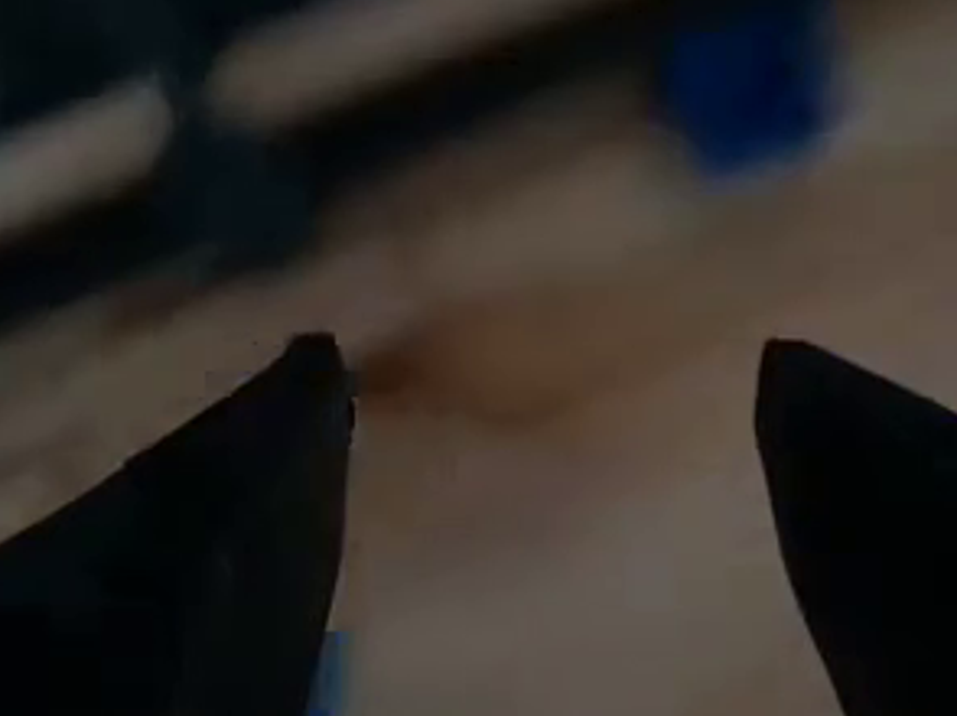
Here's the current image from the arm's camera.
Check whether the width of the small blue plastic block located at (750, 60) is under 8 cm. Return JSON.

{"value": true}

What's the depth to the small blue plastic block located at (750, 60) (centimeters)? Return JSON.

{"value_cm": 23.5}

